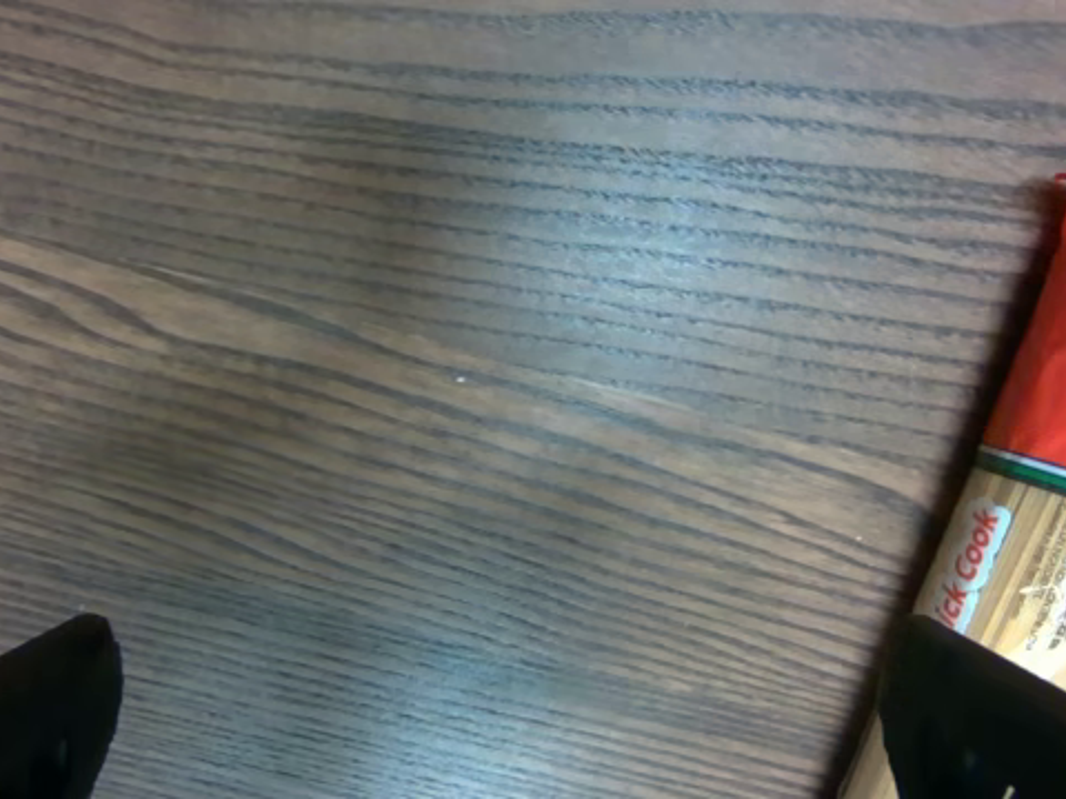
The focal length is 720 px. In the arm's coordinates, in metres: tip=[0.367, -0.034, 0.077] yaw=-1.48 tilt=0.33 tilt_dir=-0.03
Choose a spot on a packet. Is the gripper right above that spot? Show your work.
Packet: pixel (1060, 580)
Going straight down, the gripper lands at: (471, 495)
Gap right in the image ≈ 0.129 m
Gap up in the image ≈ -0.011 m
Image right, in the arm's axes = (cos(yaw), sin(yaw)) = (cos(-1.48), sin(-1.48)) = (0.091, -0.996)
Image up, in the arm's axes = (-sin(yaw), cos(yaw)) = (0.996, 0.091)
Move = gap right × image right + gap up × image up = 0.129 × (0.091, -0.996) + (-0.011) × (0.996, 0.091) = (0.001, -0.129) m
Goal = tip + move = (0.367, -0.034) + (0.001, -0.129) = (0.368, -0.163) m
Length of the move = √(0.001² + (-0.129)²) = 0.129 m
Lined up (within 0.02 m)? 0.129 ≥ 0.02, so no
